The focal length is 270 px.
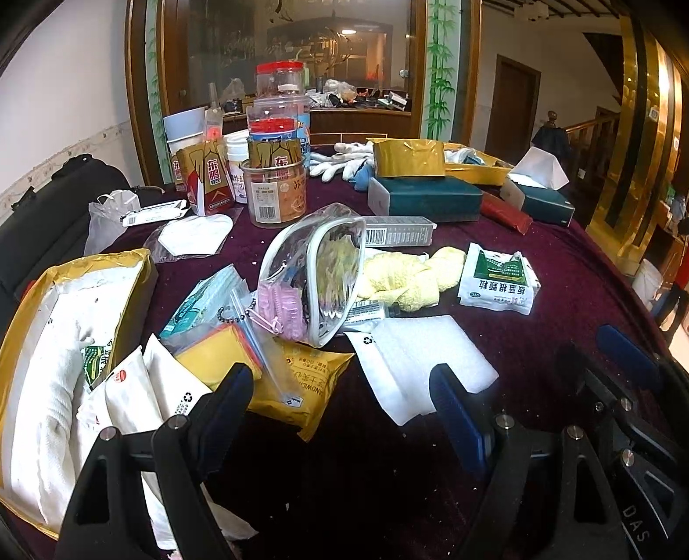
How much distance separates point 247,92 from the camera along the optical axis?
109.0 cm

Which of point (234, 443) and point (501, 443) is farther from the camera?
point (234, 443)

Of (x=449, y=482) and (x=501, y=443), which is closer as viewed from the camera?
(x=501, y=443)

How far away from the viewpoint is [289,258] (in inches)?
4.98

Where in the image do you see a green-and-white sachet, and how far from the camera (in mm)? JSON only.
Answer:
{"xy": [497, 277], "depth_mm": 222}

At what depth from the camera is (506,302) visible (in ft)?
0.74

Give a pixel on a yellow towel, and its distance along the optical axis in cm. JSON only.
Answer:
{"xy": [405, 277], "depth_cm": 20.4}

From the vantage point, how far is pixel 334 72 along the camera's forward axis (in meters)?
0.99

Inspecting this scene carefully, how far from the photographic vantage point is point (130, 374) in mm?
103

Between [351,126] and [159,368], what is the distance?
3.743 feet

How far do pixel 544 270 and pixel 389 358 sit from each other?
0.906 feet

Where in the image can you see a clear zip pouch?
(317, 269)

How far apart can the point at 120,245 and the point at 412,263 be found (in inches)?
15.88

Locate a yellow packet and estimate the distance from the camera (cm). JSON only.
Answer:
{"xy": [304, 381], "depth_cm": 14.8}

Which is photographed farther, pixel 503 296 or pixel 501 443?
pixel 503 296

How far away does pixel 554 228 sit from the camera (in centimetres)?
39.2

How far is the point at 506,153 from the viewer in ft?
12.32

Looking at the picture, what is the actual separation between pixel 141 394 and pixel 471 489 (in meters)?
0.19

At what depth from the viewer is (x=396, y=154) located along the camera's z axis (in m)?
0.32

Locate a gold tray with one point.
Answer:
[19, 330]

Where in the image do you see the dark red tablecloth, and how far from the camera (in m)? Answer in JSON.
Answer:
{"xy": [563, 269], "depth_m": 0.295}

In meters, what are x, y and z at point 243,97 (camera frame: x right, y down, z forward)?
(-0.517, -0.957, 1.105)

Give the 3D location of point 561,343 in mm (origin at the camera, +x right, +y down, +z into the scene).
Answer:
(215, 59, 197)
